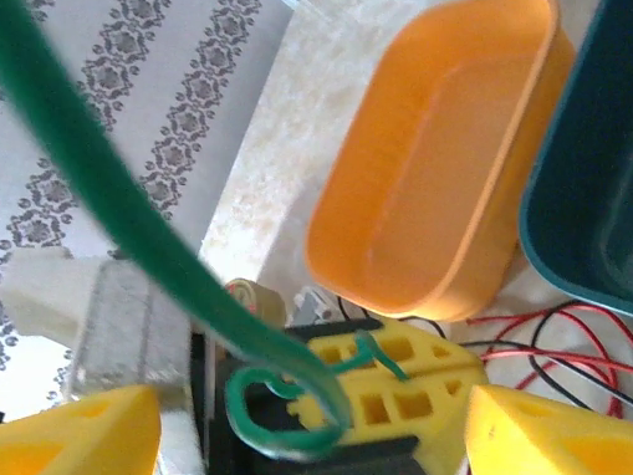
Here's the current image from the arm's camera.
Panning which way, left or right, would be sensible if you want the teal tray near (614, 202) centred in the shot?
right
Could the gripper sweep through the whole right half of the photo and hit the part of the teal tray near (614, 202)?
yes
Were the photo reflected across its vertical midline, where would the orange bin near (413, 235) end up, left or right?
left
